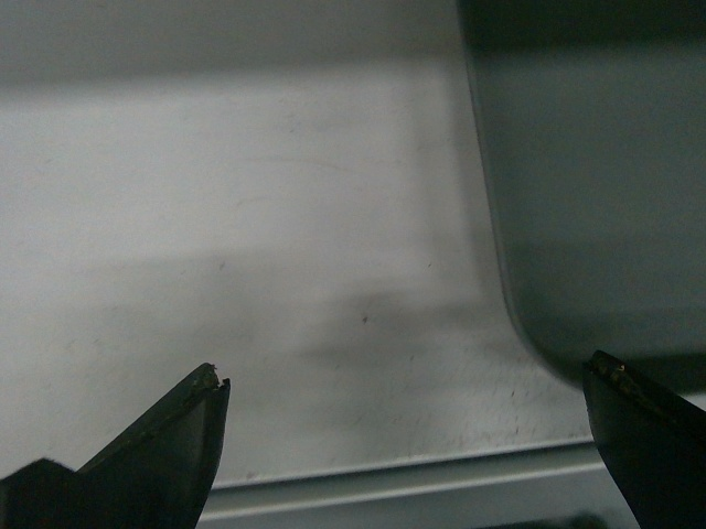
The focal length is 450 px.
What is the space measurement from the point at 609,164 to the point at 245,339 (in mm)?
130

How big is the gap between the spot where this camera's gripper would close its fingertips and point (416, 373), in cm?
3.6

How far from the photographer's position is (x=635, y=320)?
0.415ft

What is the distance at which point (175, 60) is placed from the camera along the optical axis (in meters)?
0.15

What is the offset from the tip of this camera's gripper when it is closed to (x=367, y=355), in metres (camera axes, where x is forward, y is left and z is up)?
(0.034, 0.007, -0.002)

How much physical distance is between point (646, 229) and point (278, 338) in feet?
0.41

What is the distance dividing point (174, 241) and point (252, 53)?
0.228 feet

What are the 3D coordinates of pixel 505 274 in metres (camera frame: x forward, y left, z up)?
(0.139, -0.045, 0.000)

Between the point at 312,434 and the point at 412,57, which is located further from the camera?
the point at 412,57

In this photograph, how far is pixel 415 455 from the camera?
132 mm

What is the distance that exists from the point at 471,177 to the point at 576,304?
0.167 ft

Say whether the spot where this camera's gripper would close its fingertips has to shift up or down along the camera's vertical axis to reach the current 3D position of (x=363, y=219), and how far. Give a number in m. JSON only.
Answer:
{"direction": "up", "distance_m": 0.040}

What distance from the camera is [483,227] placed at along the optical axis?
0.464 feet

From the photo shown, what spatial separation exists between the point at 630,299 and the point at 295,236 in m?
0.10

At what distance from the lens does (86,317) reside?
0.14 metres

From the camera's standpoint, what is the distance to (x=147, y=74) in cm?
14.9

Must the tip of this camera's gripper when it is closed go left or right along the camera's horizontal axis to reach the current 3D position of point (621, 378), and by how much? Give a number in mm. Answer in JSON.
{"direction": "right", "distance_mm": 44}

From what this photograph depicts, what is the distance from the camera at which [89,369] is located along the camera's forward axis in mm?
132

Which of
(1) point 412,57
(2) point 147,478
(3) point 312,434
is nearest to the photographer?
(2) point 147,478

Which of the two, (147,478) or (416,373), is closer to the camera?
(147,478)

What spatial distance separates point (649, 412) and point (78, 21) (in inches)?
7.83

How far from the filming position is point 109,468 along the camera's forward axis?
0.226 feet

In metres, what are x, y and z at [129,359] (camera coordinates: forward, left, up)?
(0.133, 0.070, -0.026)

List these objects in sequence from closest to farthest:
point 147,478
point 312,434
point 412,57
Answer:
point 147,478 < point 312,434 < point 412,57

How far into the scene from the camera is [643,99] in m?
0.14

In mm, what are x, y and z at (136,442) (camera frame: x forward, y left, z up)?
(74, 38, -28)

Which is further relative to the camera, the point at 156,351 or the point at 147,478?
the point at 156,351
